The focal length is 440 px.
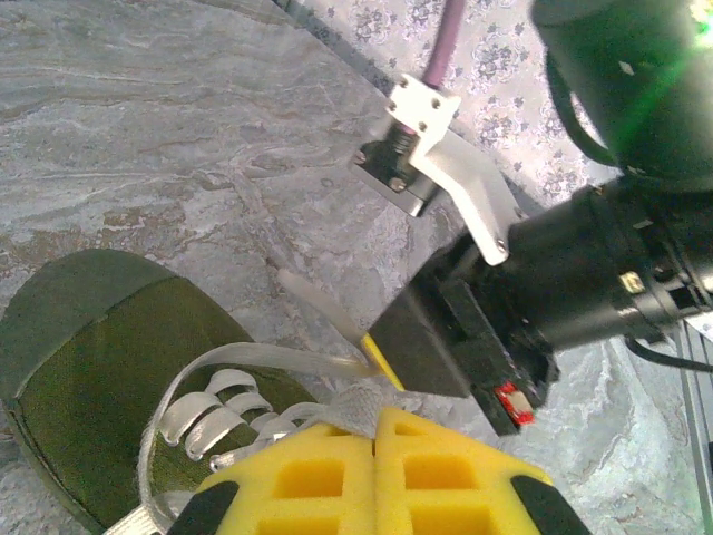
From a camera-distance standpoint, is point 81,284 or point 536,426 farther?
point 536,426

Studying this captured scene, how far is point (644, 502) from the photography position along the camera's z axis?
0.347 metres

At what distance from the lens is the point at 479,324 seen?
0.152m

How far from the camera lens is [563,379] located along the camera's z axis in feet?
1.281

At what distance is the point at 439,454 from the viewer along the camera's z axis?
2.82 inches

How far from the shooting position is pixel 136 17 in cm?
40.4

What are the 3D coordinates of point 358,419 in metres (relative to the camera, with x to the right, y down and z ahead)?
(-0.001, 0.029, 0.083)

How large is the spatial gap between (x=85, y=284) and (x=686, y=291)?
9.27 inches

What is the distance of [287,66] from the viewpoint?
1.608ft

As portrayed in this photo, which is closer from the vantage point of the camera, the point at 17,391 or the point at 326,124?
the point at 17,391

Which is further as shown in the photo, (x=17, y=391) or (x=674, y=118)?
(x=17, y=391)

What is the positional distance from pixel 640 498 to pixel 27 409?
417 mm

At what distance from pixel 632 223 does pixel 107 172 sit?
29.6 cm

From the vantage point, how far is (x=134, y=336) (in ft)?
0.625

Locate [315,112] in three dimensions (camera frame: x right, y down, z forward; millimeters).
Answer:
(-48, -164, 458)

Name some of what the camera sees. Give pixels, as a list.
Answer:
- white lace (359,404)

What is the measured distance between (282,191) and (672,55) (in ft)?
0.970

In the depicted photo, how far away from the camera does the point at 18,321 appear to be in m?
0.177
